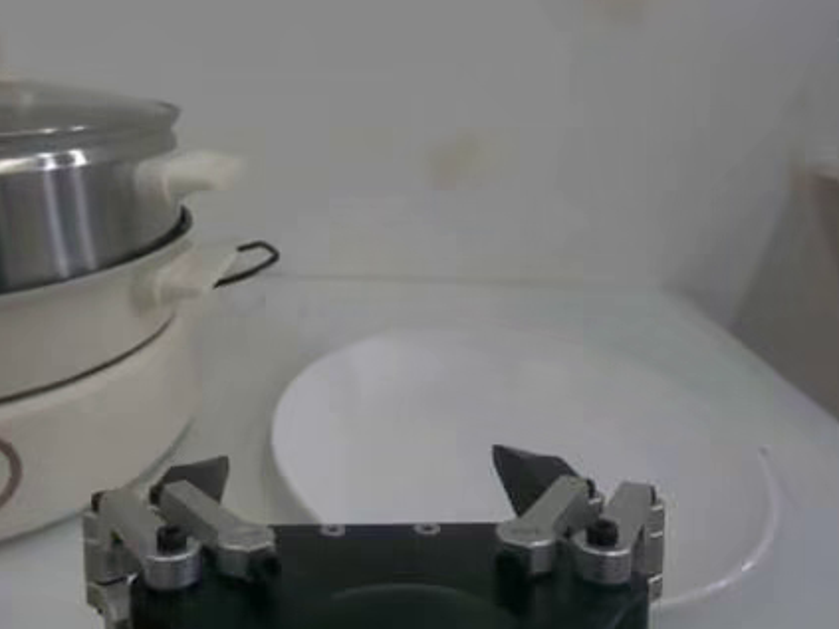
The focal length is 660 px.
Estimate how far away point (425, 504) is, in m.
0.389
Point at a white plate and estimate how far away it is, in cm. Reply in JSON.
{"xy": [397, 411], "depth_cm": 49.1}
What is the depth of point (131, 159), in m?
0.350
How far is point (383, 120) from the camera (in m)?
0.722
